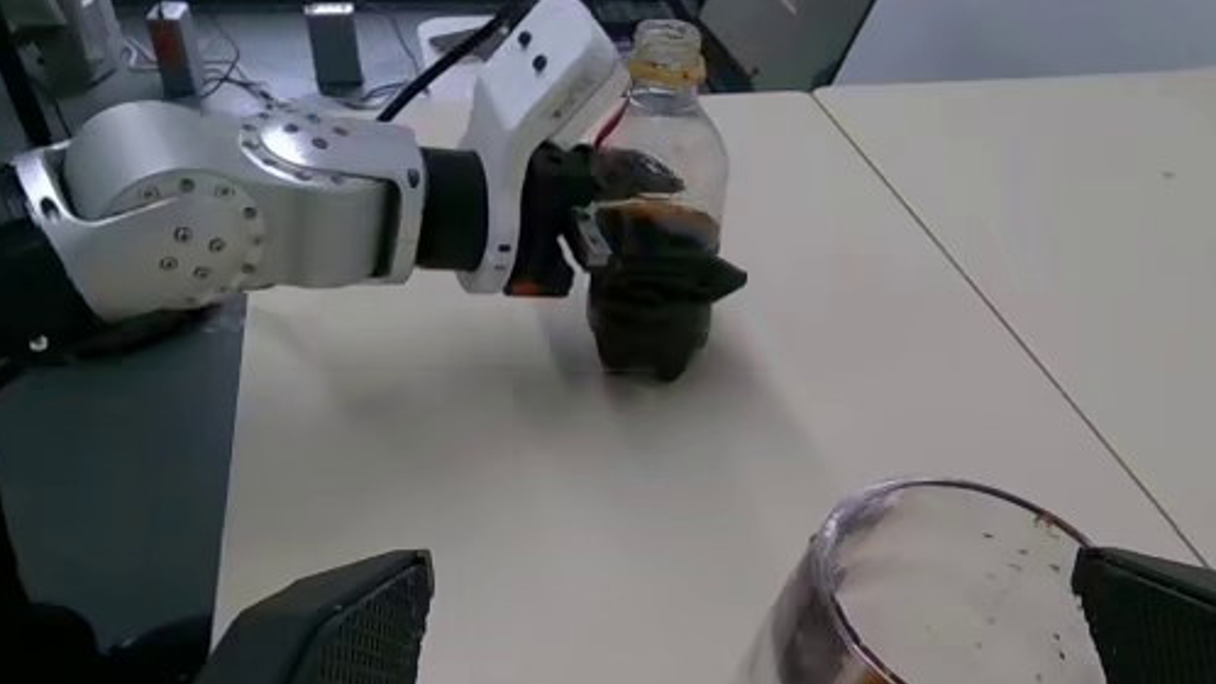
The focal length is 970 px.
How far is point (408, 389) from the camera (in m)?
0.431
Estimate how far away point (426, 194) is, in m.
0.358
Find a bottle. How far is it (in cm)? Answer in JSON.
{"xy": [660, 164], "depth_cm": 38.9}
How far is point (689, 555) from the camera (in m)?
0.374
